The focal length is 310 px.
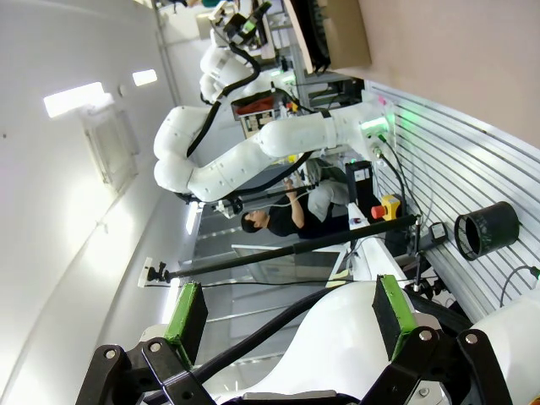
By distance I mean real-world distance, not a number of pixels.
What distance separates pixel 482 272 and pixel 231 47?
3.011 ft

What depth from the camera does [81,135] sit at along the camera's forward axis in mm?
2278

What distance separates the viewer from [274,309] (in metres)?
3.710

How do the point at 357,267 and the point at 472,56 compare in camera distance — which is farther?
the point at 357,267

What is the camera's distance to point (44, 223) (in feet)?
5.424

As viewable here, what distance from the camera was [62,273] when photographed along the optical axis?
172.7cm

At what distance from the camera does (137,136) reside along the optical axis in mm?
3406

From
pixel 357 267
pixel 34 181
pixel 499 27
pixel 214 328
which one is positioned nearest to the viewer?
pixel 499 27

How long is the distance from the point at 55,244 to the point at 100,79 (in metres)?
1.909

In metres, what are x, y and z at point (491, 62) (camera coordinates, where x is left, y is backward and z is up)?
(-0.235, -0.243, 0.150)

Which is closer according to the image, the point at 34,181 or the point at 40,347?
the point at 40,347

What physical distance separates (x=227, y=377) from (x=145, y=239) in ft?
5.439

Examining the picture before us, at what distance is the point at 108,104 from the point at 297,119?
274.8 cm

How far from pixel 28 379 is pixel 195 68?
5675 mm

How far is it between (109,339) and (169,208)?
2204 mm

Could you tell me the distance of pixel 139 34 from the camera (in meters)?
3.960

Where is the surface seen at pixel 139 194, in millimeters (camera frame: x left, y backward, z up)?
(1434, -3194, 97)

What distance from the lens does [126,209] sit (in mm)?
2814

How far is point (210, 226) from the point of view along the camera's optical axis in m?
4.981

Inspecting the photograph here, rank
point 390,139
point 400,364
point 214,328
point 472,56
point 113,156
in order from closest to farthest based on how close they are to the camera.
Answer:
point 400,364 → point 472,56 → point 390,139 → point 113,156 → point 214,328

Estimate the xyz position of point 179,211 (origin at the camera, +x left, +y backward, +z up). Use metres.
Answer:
(1.300, -4.305, -0.131)

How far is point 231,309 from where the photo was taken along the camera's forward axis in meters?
3.775

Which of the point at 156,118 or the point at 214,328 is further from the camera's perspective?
the point at 156,118
